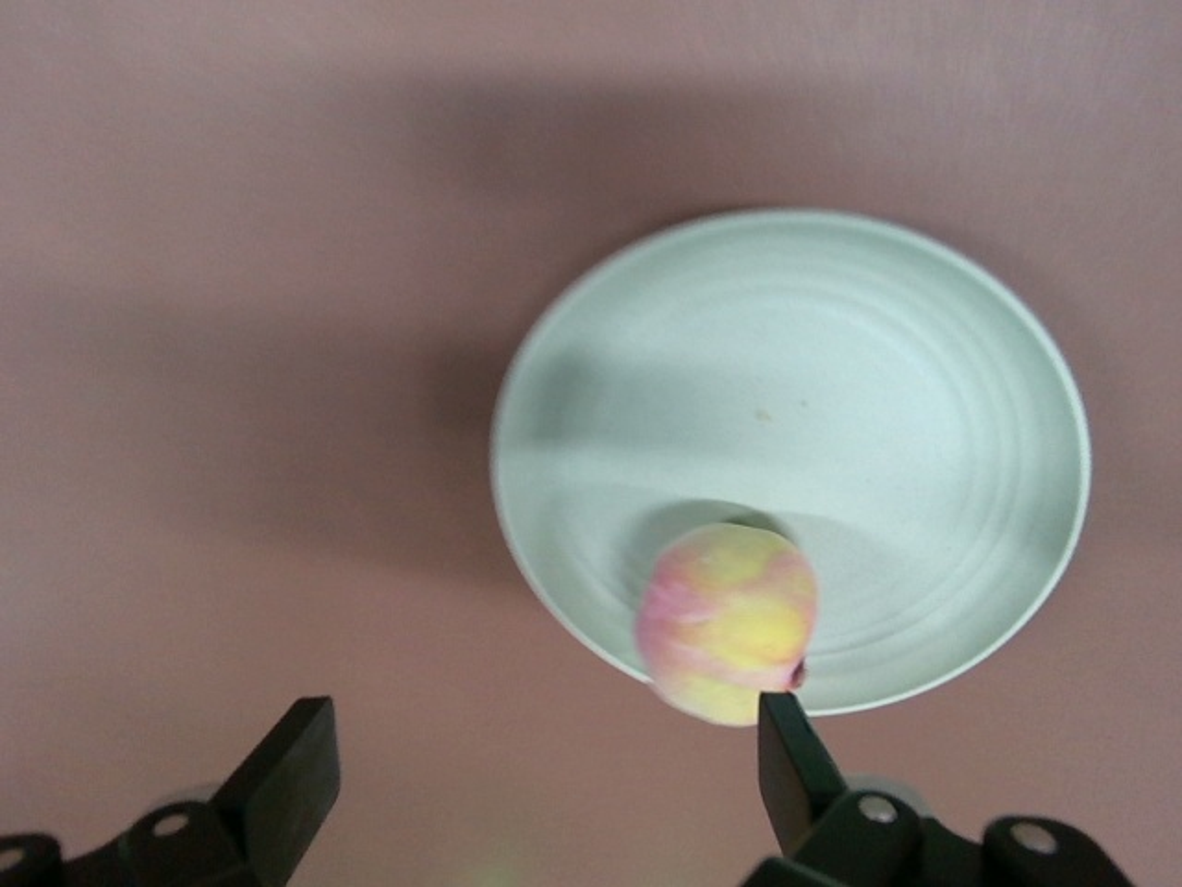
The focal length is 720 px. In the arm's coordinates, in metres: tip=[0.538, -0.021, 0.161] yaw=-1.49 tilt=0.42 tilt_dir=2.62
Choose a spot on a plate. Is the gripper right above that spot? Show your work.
Plate: pixel (819, 377)
Where the gripper would land: (651, 437)
Gap right in the image ≈ 0.063 m
Gap up in the image ≈ 0.030 m
Image right, in the arm's axes = (cos(yaw), sin(yaw)) = (cos(-1.49), sin(-1.49)) = (0.081, -0.997)
Image up, in the arm's axes = (-sin(yaw), cos(yaw)) = (0.997, 0.081)
Move = gap right · image right + gap up · image up = 0.063 · (0.081, -0.997) + 0.030 · (0.997, 0.081) = (0.035, -0.060) m
Goal = tip + move = (0.538, -0.021) + (0.035, -0.060) = (0.573, -0.081) m
Distance to move = √(0.035² + (-0.060)²) = 0.069 m
Lined up (within 0.02 m)? 0.069 ≥ 0.02, so no
